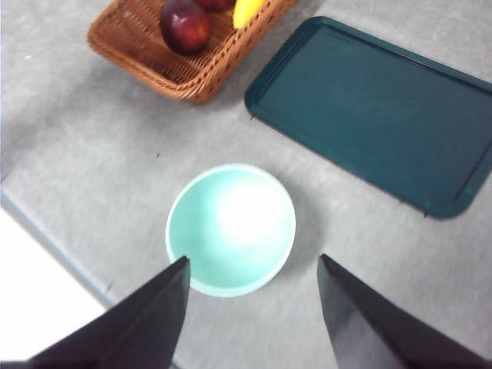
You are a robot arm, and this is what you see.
1. How far left or right of the fingertips is the plum at [185, 25]? Reply in plain English.
Lining my fingers up with the plum at [185, 25] takes a sideways move of 3.1in left.
2. Tell me which is closer to the gripper: the brown wicker basket at [139, 50] or the flat dark green tray at [377, 111]. Reply in plain English.
When the brown wicker basket at [139, 50] and the flat dark green tray at [377, 111] are compared by distance to the fingertips, the closer is the flat dark green tray.
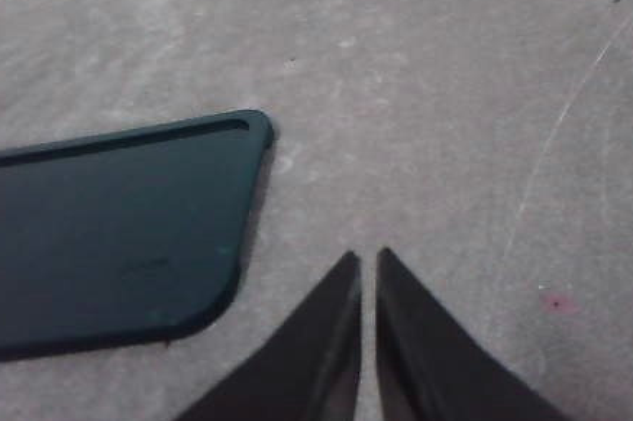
3. How far left or right of the fingertips is the dark tray at [65, 239]? Reply in plain English.
Lining my fingers up with the dark tray at [65, 239] takes a sideways move of 6.1in left.
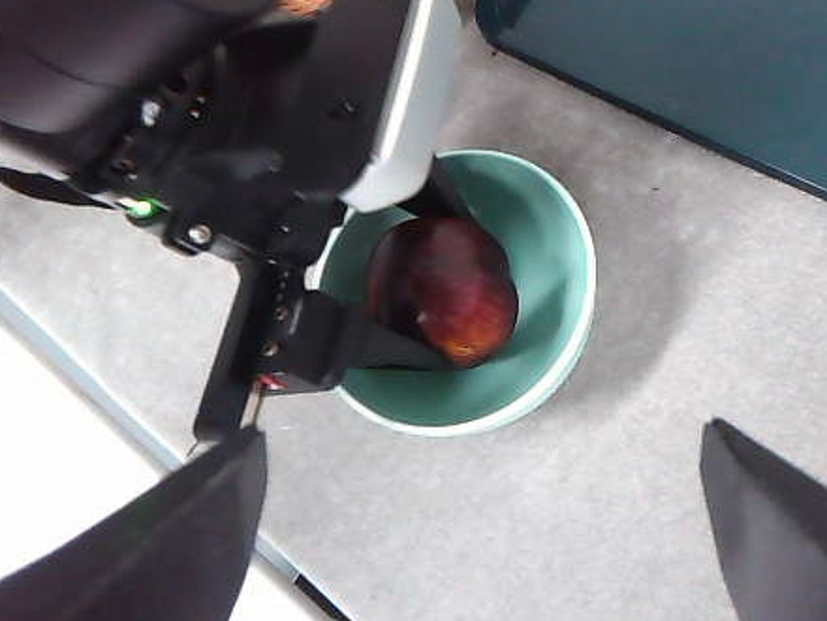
4. How far left or right of the fingertips is the dark teal tray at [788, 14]? Reply in plain English.
Lining my fingers up with the dark teal tray takes a sideways move of 5.5in right.
